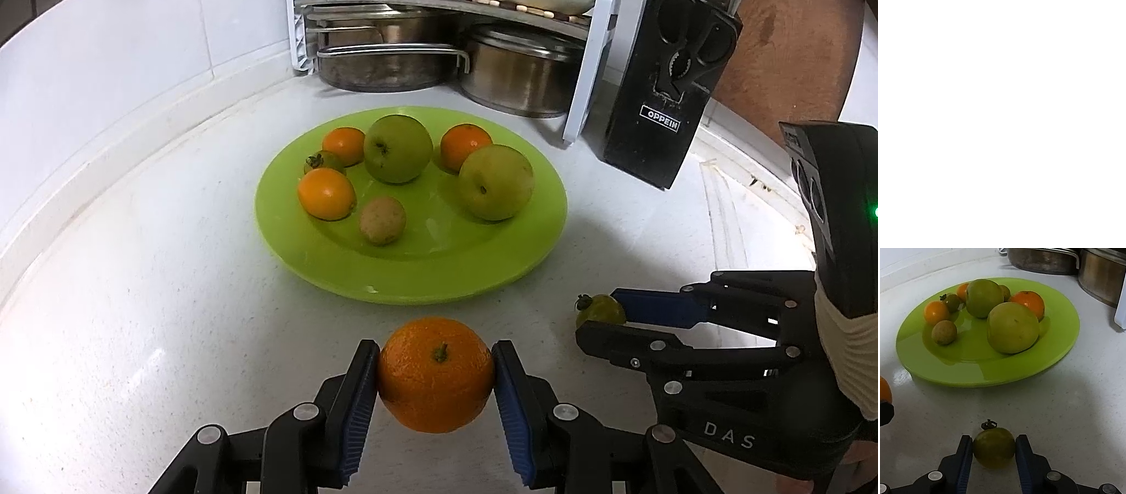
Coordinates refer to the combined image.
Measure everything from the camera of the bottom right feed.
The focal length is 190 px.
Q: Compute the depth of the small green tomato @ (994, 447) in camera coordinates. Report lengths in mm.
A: 113 mm
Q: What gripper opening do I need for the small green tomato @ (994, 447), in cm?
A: 2.7 cm
